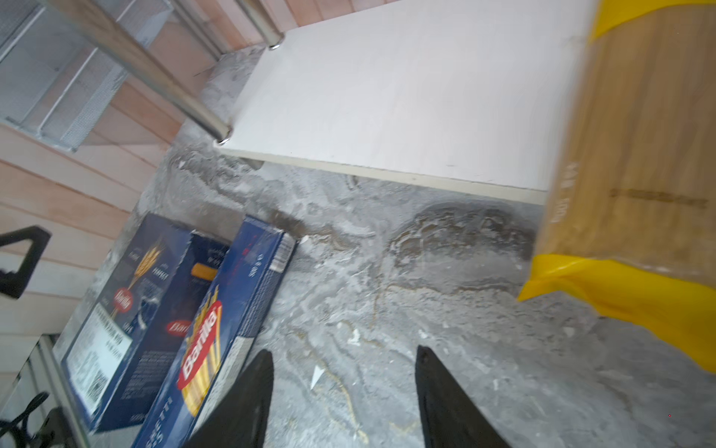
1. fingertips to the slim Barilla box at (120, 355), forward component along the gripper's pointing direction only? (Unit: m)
0.106 m
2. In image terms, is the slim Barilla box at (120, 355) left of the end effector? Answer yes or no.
Yes
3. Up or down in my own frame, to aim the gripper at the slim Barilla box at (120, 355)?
Down
